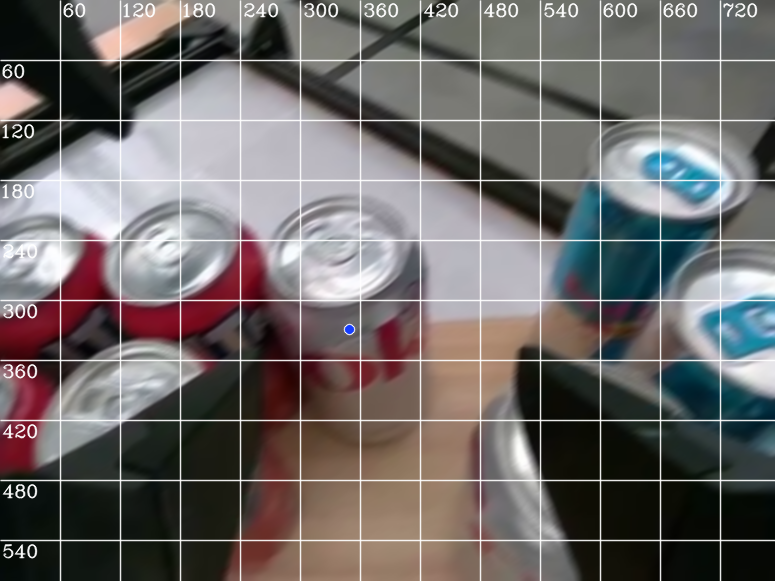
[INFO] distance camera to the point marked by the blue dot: 0.189m.
